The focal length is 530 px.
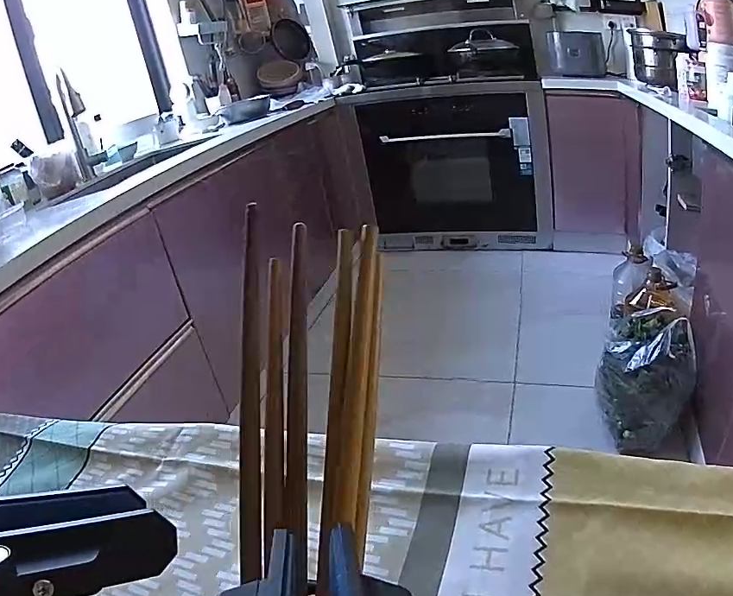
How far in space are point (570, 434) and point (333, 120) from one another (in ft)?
5.445

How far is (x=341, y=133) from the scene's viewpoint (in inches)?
92.98

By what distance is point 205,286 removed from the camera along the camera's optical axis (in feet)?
4.496

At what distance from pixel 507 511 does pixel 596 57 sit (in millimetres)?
2350

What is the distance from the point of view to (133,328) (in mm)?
1093

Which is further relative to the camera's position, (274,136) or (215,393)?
(274,136)

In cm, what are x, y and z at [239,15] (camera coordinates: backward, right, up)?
(-247.9, -60.2, 153.7)

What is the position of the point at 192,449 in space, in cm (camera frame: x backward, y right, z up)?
(-36.1, -12.7, -10.8)

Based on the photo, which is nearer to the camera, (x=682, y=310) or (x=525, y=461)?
(x=525, y=461)

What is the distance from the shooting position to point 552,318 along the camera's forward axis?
73.49 inches

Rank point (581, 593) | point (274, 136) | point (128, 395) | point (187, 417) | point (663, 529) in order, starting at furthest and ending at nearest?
point (274, 136) > point (187, 417) > point (128, 395) > point (663, 529) > point (581, 593)

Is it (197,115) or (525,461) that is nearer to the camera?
(525,461)

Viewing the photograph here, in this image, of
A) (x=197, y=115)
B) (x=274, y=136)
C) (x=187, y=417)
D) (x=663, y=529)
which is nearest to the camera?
(x=663, y=529)

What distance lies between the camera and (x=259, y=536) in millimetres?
141

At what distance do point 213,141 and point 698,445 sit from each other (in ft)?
5.272

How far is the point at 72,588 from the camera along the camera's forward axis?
9.4 cm

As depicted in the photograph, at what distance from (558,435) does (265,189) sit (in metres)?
1.187

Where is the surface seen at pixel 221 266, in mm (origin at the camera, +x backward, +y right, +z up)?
(-1459, -403, 96)

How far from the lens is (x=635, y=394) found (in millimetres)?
1171

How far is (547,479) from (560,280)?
6.463 ft

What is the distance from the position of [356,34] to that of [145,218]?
75.69 inches

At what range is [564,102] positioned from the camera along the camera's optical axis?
2045 millimetres

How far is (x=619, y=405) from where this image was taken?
4.010ft
